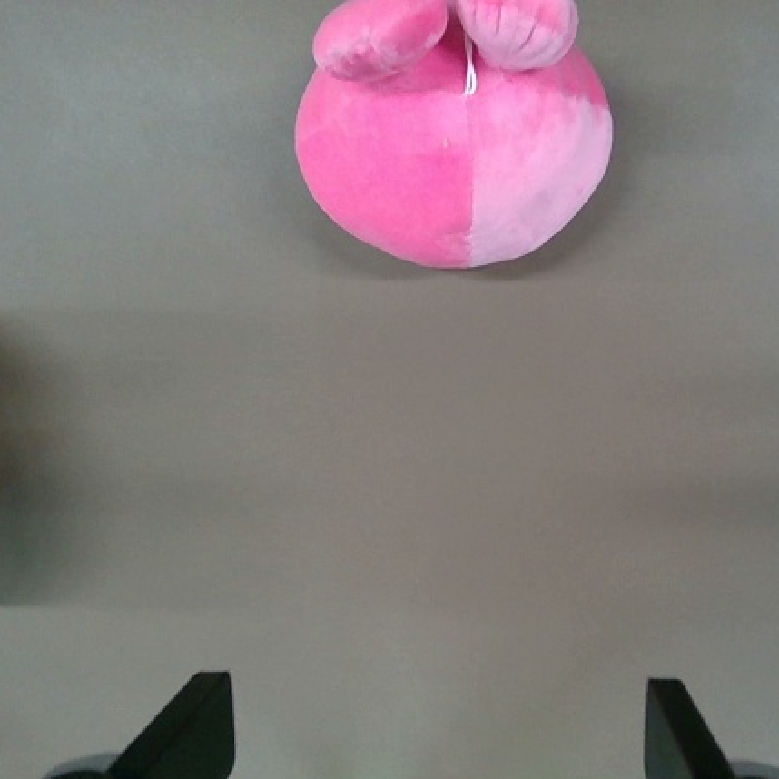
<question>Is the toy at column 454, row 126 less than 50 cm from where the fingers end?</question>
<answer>Yes</answer>
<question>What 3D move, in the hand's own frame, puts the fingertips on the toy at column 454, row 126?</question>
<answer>Left: 0.7 cm; up: 20.0 cm; forward: 23.2 cm</answer>
